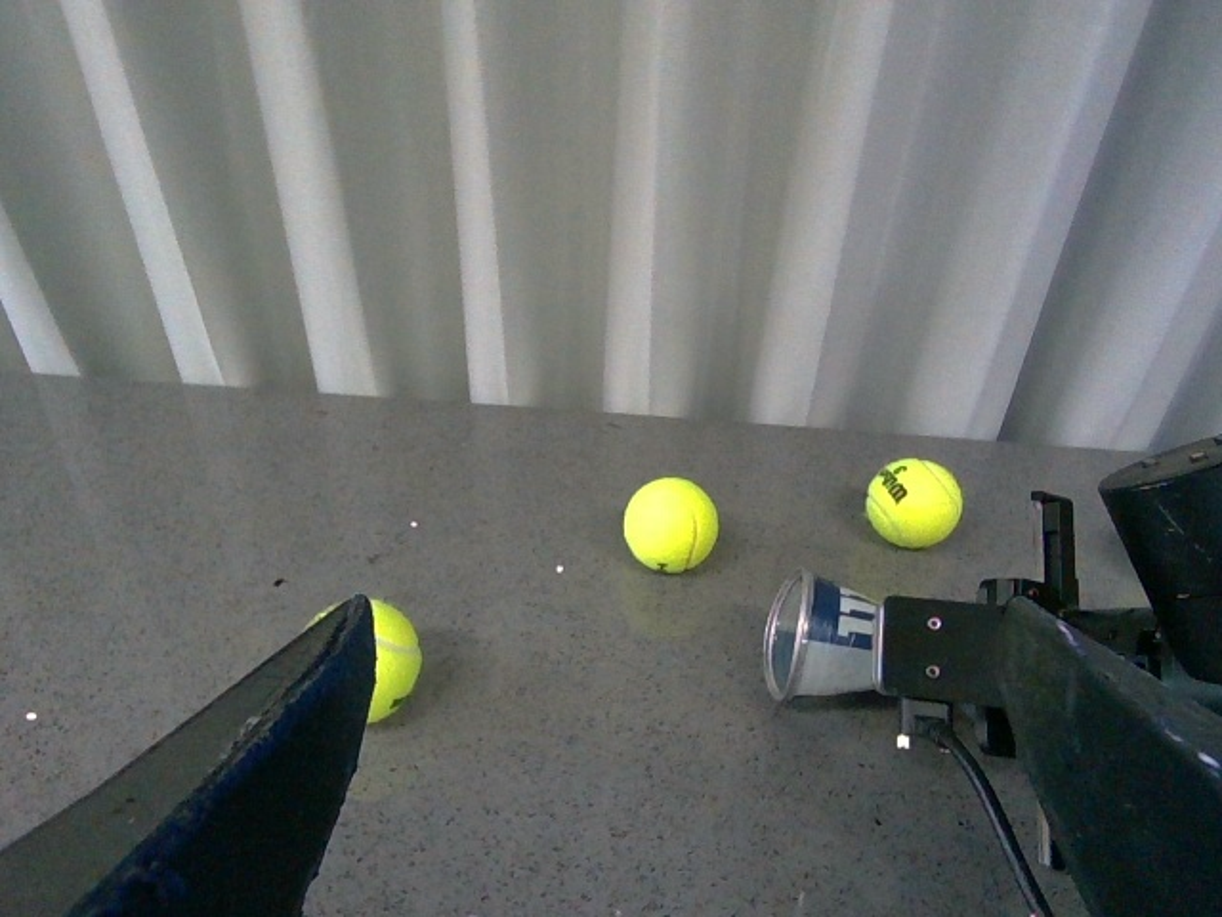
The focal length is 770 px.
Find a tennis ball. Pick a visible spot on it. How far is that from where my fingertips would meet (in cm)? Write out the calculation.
Where the fingertips would meet: pixel (677, 630), depth ~ 10.2 cm
Tennis ball: pixel (673, 514), depth ~ 52.2 cm
Forward = object depth - fingertip depth = 52.2 - 10.2 = 42.0 cm
Right of the fingertips ~ 3.4 cm
Down from the fingertips ~ 0.9 cm
Distance = sqrt(forward**2 + right**2 + down**2) = sqrt(42.0**2 + 3.4**2 + 0.9**2) = 42.1 cm
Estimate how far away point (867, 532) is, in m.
0.61
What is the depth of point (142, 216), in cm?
67.1
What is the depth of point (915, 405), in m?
0.74
